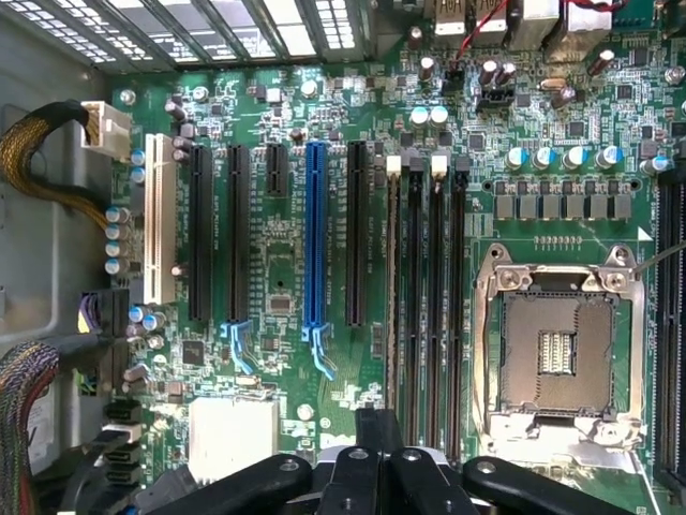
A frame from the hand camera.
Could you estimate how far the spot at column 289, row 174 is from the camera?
approx. 0.22 metres

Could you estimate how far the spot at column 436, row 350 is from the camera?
approx. 0.21 metres

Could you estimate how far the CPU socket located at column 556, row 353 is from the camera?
approx. 0.20 metres

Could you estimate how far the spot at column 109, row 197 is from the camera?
approx. 0.23 metres

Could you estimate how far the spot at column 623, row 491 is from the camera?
approx. 0.20 metres

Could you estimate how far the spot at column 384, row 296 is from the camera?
approx. 0.21 metres

